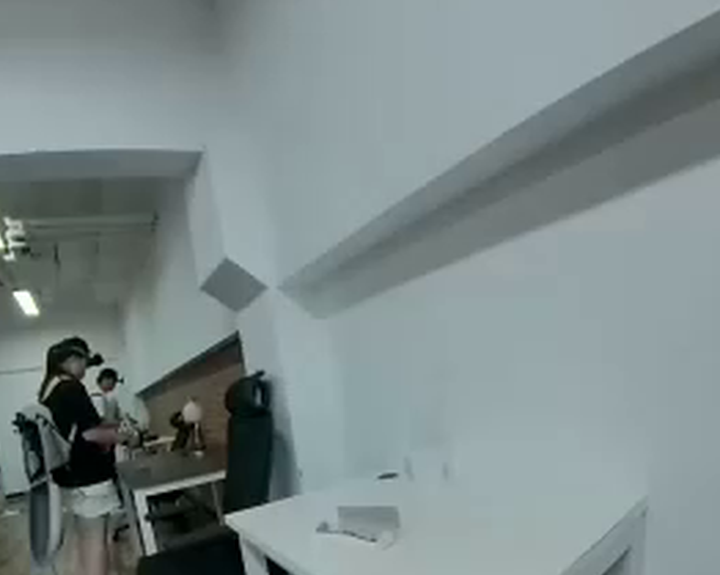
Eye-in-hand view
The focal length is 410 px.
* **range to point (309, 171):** 1.36 metres
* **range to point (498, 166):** 0.93 metres
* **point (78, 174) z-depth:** 1.56 metres
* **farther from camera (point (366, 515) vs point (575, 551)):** point (366, 515)
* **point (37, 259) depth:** 3.50 metres
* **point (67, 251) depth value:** 3.76 metres
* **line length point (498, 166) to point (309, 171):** 0.64 metres
